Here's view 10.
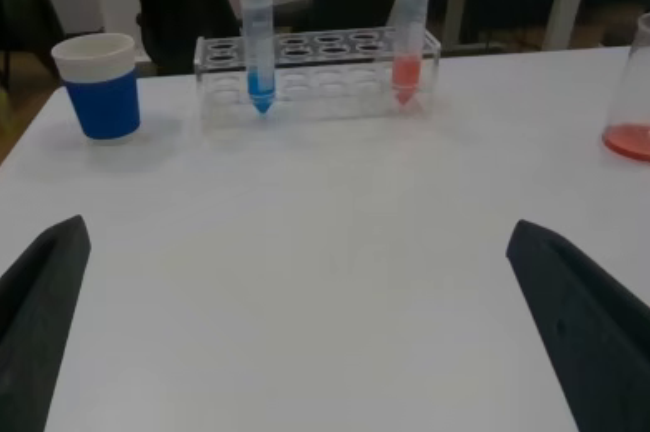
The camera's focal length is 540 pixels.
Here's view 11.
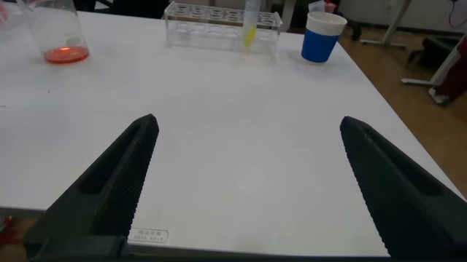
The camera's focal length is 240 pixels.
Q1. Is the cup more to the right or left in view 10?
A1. left

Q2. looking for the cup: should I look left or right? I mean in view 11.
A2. right

